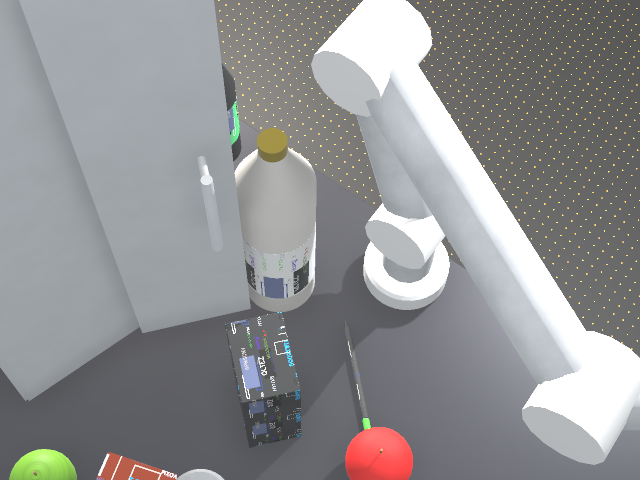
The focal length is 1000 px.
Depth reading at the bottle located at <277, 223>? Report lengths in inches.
40.7 inches
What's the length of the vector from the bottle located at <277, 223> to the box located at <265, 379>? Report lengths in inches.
6.3 inches
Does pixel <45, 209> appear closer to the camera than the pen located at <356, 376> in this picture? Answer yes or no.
yes
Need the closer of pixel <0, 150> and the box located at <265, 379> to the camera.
pixel <0, 150>
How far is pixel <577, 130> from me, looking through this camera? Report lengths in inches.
85.7 inches
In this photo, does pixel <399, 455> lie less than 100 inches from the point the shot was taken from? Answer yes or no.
yes
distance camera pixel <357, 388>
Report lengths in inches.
46.4 inches
